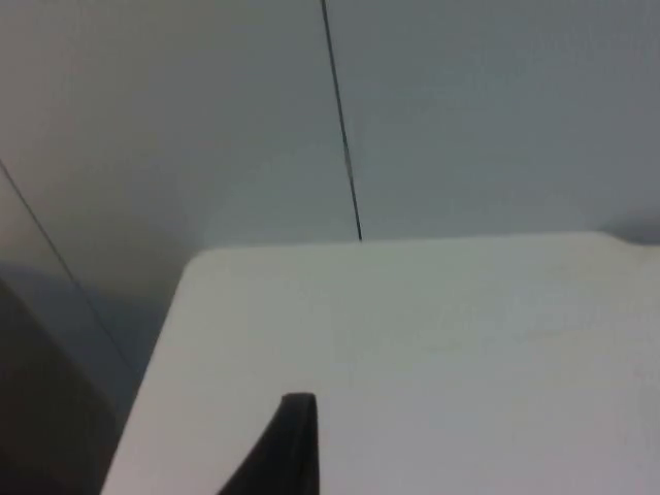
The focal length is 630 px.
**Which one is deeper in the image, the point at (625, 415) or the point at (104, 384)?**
point at (104, 384)

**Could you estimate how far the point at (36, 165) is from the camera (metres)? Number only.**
0.726

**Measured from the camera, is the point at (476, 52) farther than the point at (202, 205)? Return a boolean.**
False

